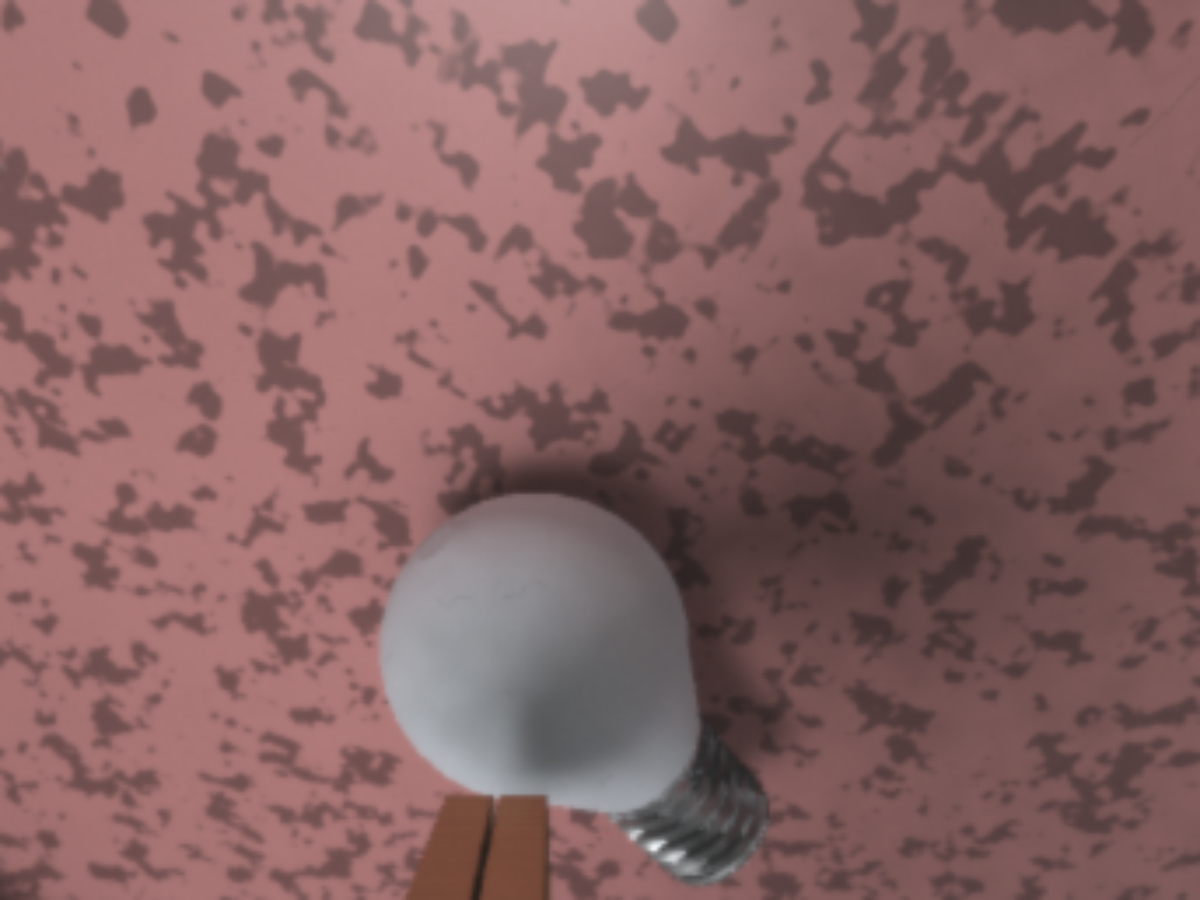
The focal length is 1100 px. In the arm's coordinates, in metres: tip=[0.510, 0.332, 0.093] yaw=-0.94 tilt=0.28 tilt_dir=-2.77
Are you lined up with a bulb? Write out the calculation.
Bulb: at (565, 681)
Spot straight below the gripper: (527, 724)
Error right in the image: about 0.006 m
Error up in the image: about 0.006 m
Image right, in the arm's axes = (cos(yaw), sin(yaw)) = (cos(-0.94), sin(-0.94)) = (0.590, -0.808)
Image up, in the arm's axes = (-sin(yaw), cos(yaw)) = (0.808, 0.590)
Move = error right * image right + error up * image up = 0.006 * (0.590, -0.808) + 0.006 * (0.808, 0.590) = (0.008, -0.001) m
New position = tip + move = (0.510, 0.332) + (0.008, -0.001) = (0.518, 0.331) m
Distance to move = sqrt(0.008^2 + (-0.001)^2) = 0.008 m
Lined up (within 0.02 m)? 0.008 < 0.02, so yes
